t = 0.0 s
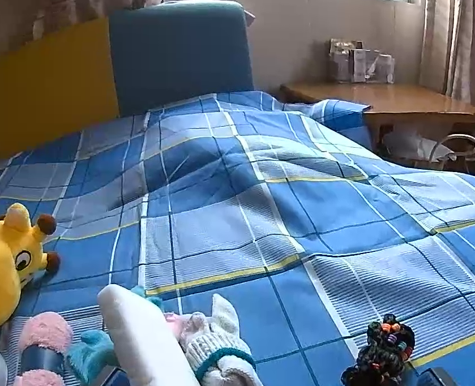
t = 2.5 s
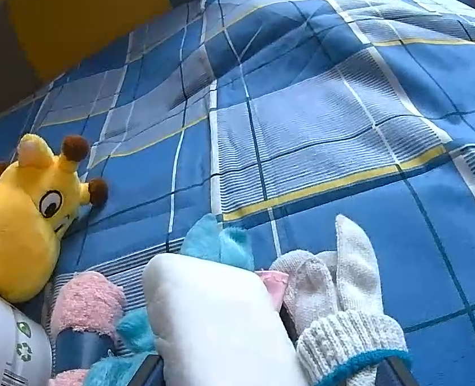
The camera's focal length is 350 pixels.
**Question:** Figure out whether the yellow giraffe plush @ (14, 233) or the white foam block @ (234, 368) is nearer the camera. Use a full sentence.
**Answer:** In the depth comparison of the white foam block @ (234, 368) and the yellow giraffe plush @ (14, 233), the closer one is the white foam block.

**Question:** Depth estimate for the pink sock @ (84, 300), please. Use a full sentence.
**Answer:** The pink sock @ (84, 300) has a depth from the camera of 197 millimeters.

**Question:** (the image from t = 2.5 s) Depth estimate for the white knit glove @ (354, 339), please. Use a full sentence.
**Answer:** The white knit glove @ (354, 339) lies at roughly 114 millimeters from the camera.

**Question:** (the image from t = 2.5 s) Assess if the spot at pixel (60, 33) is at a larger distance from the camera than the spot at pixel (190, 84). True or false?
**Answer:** True.

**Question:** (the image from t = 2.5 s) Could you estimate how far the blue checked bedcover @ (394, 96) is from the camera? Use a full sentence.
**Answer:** From the lens, the blue checked bedcover @ (394, 96) is about 270 millimeters away.

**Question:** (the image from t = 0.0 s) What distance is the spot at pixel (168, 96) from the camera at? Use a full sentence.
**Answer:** Looking through the camera, the spot at pixel (168, 96) is about 898 millimeters away.

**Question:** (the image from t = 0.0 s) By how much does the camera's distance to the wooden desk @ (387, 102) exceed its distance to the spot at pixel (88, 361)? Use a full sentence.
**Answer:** The camera's distance to the wooden desk @ (387, 102) is greater than its distance to the spot at pixel (88, 361) by 783 millimeters.

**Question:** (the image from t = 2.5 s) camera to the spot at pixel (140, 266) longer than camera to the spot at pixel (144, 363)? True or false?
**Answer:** True.

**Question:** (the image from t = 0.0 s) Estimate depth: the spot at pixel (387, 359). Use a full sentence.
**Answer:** The distance between the lens and the spot at pixel (387, 359) is 202 millimeters.

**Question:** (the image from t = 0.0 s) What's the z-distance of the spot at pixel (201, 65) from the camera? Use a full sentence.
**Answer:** The picture puts the spot at pixel (201, 65) at a depth of 909 millimeters.

